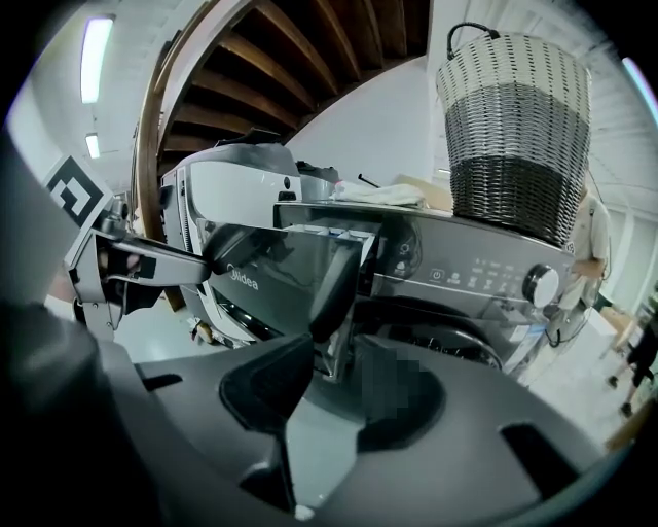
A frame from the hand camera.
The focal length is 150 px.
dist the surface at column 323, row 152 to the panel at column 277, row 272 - 175.1 centimetres
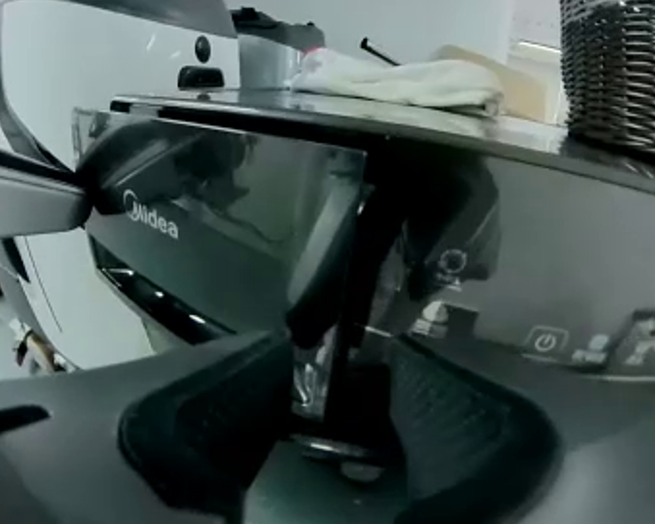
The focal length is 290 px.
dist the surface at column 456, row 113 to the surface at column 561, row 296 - 26.3 centimetres
